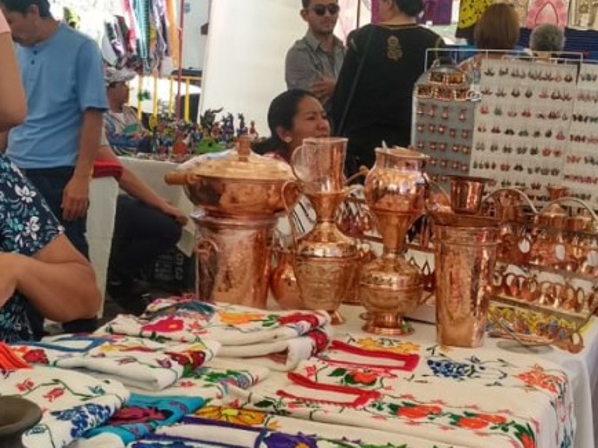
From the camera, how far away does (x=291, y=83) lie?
5.04 metres

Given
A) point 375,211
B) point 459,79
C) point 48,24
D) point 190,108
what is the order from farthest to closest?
point 190,108
point 48,24
point 459,79
point 375,211

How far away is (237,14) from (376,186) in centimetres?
620

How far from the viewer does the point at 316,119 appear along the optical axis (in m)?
3.82

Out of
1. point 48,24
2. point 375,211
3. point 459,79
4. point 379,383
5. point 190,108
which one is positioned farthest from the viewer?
point 190,108

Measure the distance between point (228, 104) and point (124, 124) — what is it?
2.09 metres

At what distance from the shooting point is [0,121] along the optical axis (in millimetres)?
2529

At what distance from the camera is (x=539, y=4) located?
25.8 ft

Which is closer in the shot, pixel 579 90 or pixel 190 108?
pixel 579 90

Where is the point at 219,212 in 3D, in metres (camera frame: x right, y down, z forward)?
(-0.16, -0.02, 2.04)

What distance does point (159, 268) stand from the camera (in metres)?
5.72

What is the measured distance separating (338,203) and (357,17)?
260 inches

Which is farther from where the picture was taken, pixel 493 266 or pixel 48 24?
pixel 48 24

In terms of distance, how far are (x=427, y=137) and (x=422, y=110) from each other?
2.6 inches

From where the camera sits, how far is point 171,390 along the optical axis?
4.92ft

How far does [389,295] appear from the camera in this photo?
1.95 metres

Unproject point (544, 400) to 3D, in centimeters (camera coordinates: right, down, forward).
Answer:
(40, 29, 162)

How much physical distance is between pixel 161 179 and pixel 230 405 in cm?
403

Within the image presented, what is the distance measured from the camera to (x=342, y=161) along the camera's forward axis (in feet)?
6.64

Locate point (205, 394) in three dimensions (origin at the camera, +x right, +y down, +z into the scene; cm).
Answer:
(-14, 25, 149)

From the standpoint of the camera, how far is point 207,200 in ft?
6.65

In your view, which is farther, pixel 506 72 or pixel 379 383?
pixel 506 72

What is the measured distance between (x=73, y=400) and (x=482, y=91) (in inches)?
48.7
